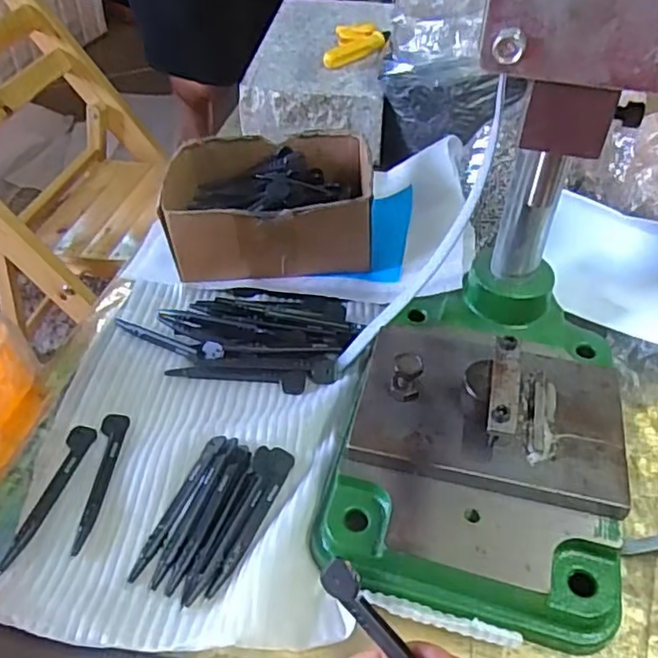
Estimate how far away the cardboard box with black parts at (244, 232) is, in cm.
52.9
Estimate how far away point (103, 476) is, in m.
0.382
